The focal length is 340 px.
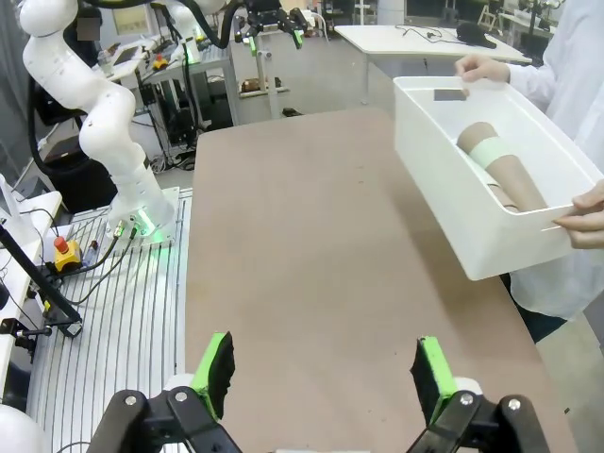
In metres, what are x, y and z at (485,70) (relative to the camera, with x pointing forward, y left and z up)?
(0.499, -0.335, 0.306)

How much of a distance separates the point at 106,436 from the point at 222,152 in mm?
940

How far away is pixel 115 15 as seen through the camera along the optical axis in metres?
2.407

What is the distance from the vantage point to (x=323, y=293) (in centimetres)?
60.1

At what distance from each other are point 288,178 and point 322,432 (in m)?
0.584

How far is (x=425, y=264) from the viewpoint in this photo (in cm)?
62.4

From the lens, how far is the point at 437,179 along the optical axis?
48.5 centimetres

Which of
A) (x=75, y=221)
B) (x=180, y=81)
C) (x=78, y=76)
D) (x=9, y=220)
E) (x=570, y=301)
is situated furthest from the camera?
(x=180, y=81)

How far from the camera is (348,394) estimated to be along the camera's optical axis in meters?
0.474

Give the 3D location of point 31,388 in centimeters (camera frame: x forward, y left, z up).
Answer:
(60.0, 68.8, -38.1)

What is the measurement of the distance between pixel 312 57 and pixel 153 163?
103.09 inches

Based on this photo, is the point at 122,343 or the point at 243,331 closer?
the point at 243,331

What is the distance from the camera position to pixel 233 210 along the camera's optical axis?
76.5 centimetres

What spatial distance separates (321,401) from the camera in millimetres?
471

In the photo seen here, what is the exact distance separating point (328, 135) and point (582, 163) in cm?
70.0

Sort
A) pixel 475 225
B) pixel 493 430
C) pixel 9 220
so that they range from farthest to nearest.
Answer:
pixel 9 220, pixel 475 225, pixel 493 430

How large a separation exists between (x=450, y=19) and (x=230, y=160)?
5.425m

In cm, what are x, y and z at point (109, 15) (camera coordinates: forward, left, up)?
(258.5, 201.2, 233.9)

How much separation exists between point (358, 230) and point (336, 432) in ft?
1.319

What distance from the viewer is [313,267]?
0.641 metres

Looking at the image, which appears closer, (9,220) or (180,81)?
(9,220)

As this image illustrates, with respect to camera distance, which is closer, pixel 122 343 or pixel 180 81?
pixel 122 343

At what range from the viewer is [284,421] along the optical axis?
0.452m
